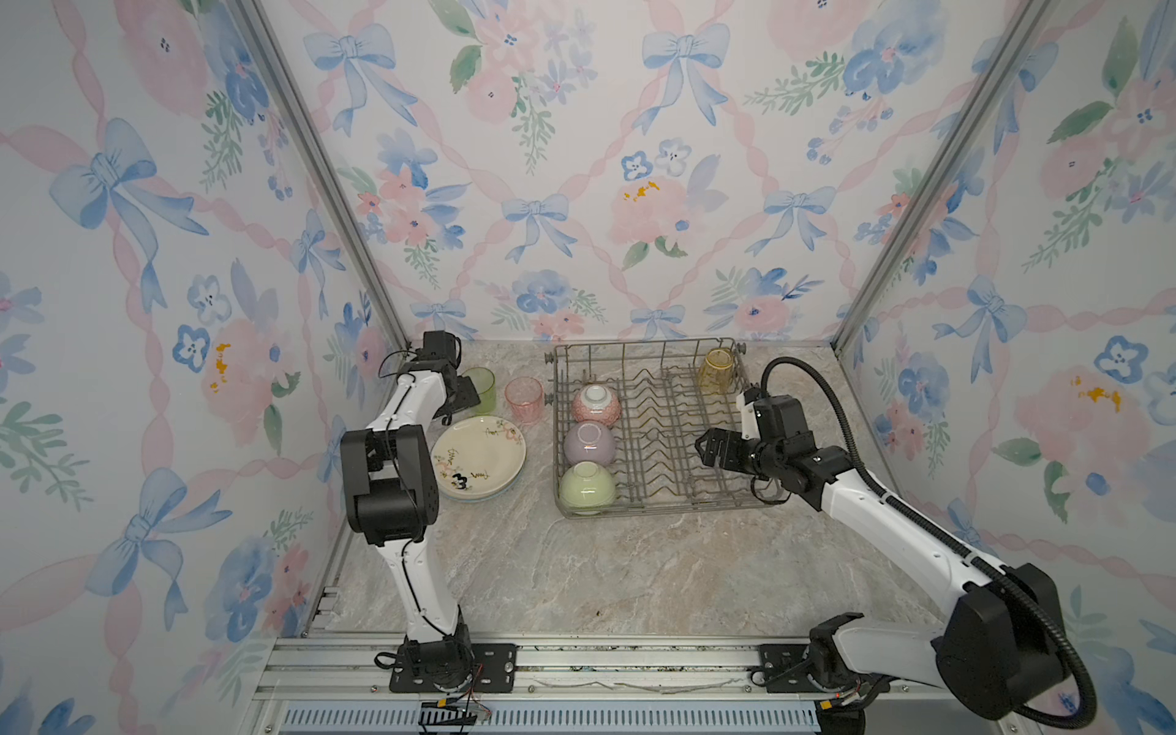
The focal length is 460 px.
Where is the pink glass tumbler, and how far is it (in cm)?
(523, 394), 103.9 cm
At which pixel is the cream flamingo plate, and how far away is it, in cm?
(470, 456), 97.9 cm
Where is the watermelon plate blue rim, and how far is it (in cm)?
(493, 497), 91.5 cm
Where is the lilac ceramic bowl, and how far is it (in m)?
(584, 441), 0.951 m
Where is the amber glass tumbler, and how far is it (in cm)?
(716, 371), 107.3 cm
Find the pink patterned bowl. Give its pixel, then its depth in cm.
(593, 402), 103.6 cm
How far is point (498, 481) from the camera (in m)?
0.922
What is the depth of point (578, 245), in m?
1.045
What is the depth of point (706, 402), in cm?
110.8
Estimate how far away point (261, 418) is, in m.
0.732
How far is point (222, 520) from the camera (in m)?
0.652
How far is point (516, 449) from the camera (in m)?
0.980
